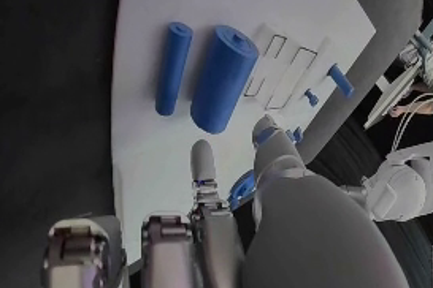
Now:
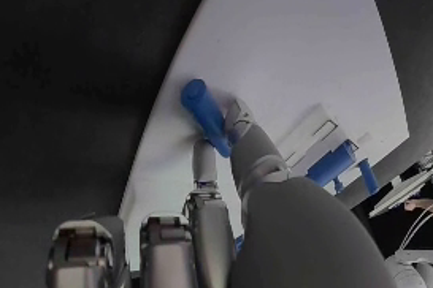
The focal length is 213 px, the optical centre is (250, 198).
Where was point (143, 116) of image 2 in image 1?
[106, 99]
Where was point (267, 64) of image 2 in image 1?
[197, 7]
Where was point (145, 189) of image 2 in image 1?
[128, 165]
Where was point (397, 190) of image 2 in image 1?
[387, 94]
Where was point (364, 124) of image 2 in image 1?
[318, 28]
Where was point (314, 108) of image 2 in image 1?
[260, 29]
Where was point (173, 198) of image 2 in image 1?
[157, 165]
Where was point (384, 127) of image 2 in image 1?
[341, 24]
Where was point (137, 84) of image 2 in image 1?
[92, 75]
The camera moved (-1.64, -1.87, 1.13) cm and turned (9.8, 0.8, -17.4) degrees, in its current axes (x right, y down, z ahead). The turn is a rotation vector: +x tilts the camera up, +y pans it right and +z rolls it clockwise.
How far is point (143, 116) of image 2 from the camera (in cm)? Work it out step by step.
Same point in image 1: (106, 99)
Lens distortion: too large to triangulate
Depth ≈ 10.7 cm
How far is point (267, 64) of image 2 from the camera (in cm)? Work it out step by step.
Same point in image 1: (197, 7)
Lens distortion: too large to triangulate
Depth ≈ 10.9 cm
